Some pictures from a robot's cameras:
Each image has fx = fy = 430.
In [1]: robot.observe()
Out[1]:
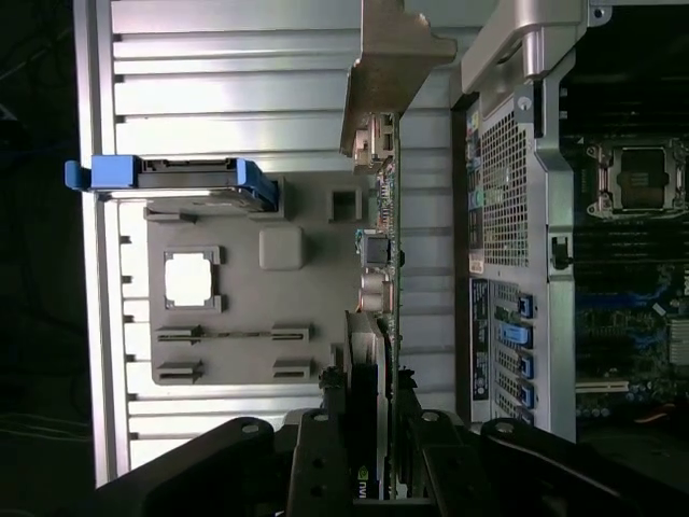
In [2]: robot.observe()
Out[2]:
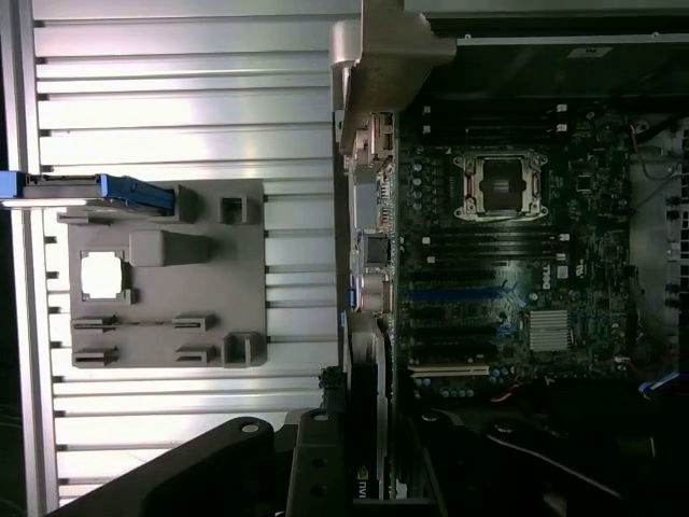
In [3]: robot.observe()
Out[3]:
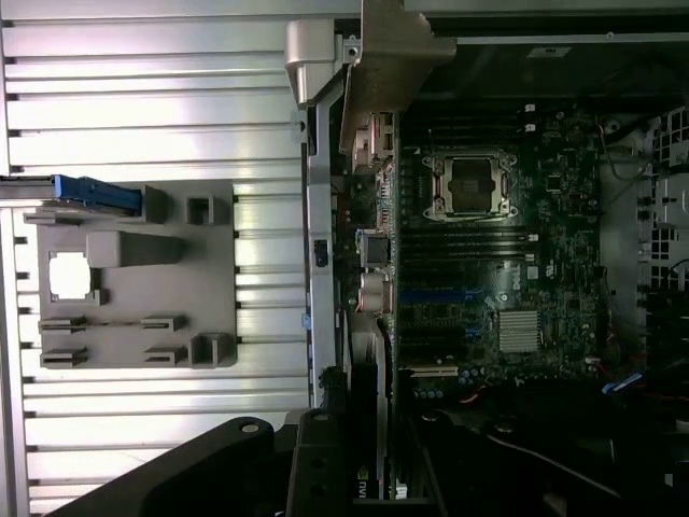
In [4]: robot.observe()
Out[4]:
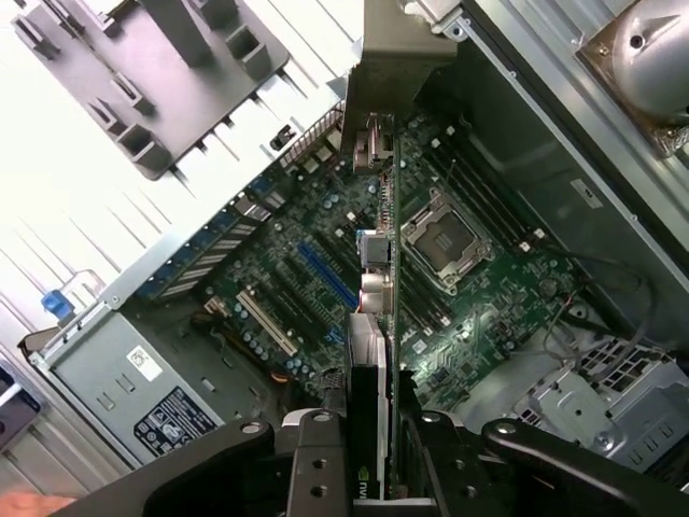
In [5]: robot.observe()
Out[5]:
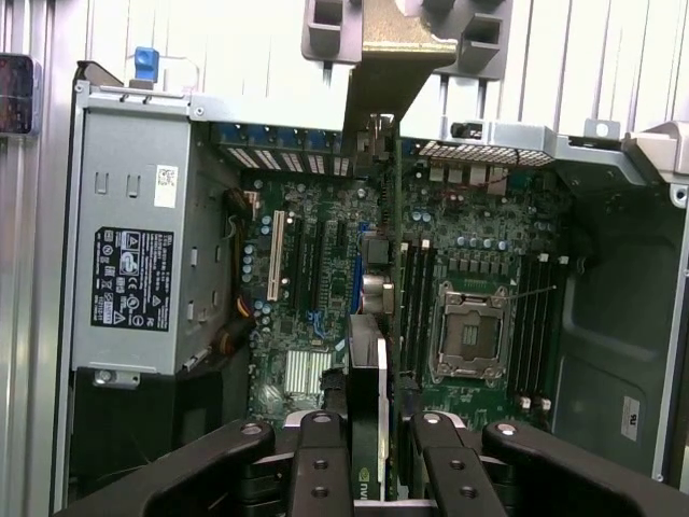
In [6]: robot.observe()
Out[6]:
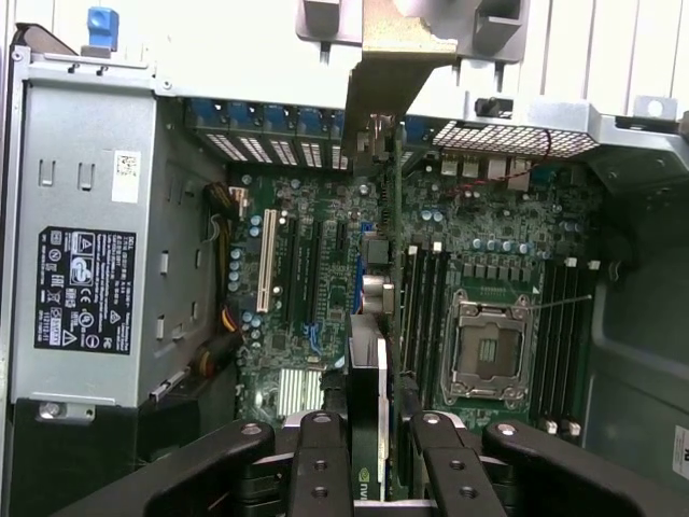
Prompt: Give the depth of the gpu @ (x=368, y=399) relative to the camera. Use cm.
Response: Roughly 12.1 centimetres from the viewpoint.

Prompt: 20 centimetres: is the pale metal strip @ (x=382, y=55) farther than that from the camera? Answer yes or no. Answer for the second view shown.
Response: no

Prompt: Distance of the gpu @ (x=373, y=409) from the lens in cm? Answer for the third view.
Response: 12.8 centimetres, roughly.

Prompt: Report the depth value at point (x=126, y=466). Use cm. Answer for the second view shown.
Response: It's about 48.7 centimetres away.

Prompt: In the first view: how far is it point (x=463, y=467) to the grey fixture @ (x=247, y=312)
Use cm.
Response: Straight line: 35.7 centimetres.

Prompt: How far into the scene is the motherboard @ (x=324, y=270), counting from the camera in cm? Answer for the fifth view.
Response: The motherboard @ (x=324, y=270) sits about 41.6 centimetres away.

